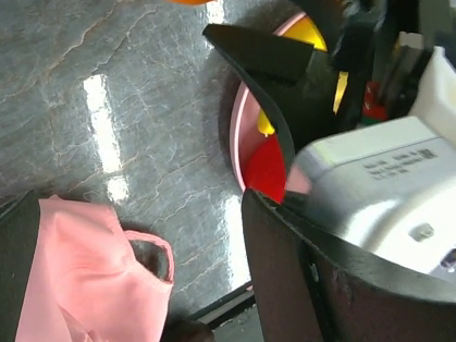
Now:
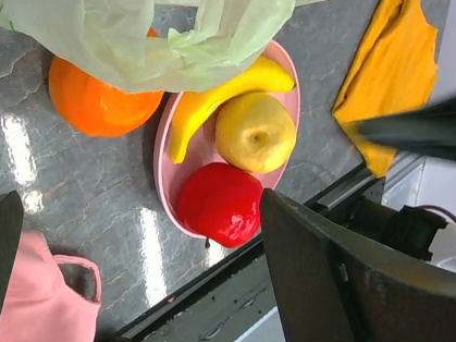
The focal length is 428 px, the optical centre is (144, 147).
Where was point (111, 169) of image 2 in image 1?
[185, 145]
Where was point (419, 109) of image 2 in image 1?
out of view
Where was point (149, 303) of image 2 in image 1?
[226, 289]
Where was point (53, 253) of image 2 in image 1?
[124, 228]
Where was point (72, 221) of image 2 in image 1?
[144, 197]
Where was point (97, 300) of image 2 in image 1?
[169, 279]
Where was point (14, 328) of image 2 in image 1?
[86, 300]
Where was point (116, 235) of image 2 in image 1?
[191, 215]
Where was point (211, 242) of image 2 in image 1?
hidden
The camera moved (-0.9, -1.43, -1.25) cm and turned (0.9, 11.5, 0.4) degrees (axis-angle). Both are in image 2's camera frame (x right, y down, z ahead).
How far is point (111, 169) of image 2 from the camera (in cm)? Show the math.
In image 1: (185, 145)
Lens distortion: small
With the camera's turn undone = (185, 145) rotated by (-0.9, -11.5, -0.4) degrees = (99, 152)
Parallax in y = 152 - 169 = -17 px
Pixels from centre = 152 - 147 = 5 px
Depth = (focal length · move down - pixels from centre · move ahead) / parallax = (428 · (-1.43) - 5 · (-1.25)) / (-17) = (-612.04 - (-6.25)) / (-17) = -605.79 / (-17) = 35.6 cm
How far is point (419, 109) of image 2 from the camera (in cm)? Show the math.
In image 1: out of view, so can't triangulate
Depth by eye ≈ 18.6 cm
